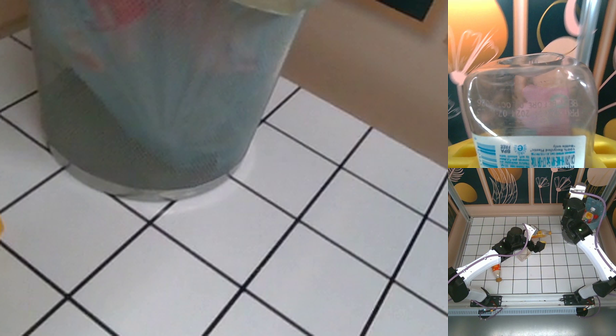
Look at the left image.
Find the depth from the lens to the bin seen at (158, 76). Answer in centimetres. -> About 38.1 centimetres.
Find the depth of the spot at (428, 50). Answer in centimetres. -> About 62.8 centimetres.
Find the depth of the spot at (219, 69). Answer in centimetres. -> About 38.2 centimetres.
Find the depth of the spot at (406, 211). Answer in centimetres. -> About 55.0 centimetres.
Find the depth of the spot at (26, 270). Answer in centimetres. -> About 41.4 centimetres.
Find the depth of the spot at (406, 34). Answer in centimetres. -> About 63.3 centimetres.
